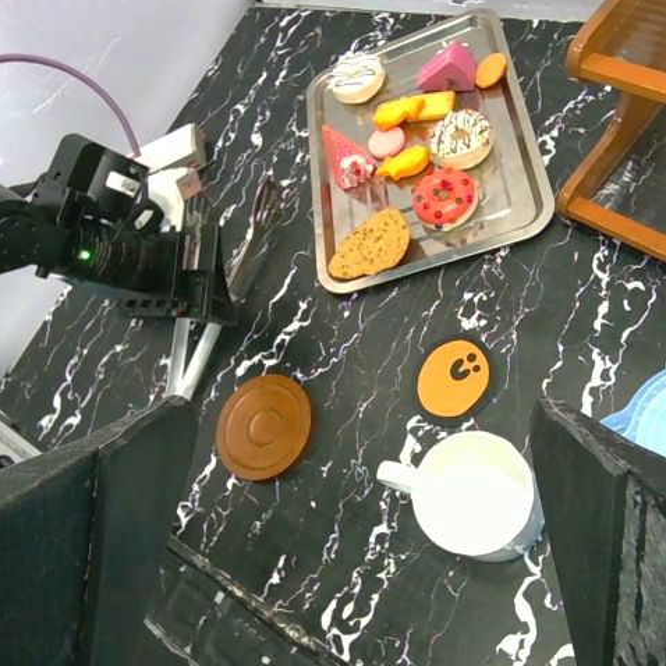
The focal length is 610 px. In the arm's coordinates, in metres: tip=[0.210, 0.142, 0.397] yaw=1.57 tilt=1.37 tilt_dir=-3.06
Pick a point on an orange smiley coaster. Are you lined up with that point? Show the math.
Orange smiley coaster: at (452, 376)
Where the gripper would land if lowered vertically: (565, 570)
Gap right in the picture ≈ -0.078 m
Gap up in the picture ≈ 0.174 m
Picture right, in the arm's axes = (cos(yaw), sin(yaw)) = (cos(1.57), sin(1.57)) = (0.001, 1.000)
Picture up, in the arm's axes = (-sin(yaw), cos(yaw)) = (-1.000, 0.001)
Move = gap right * picture right + gap up * picture up = -0.078 * (0.001, 1.000) + 0.174 * (-1.000, 0.001) = (-0.174, -0.078) m
Target = tip + move = (0.210, 0.142) + (-0.174, -0.078) = (0.036, 0.064) m
Distance to move = sqrt((-0.174)^2 + (-0.078)^2) = 0.191 m
Lined up (within 0.02 m)? 0.191 >= 0.02, so no
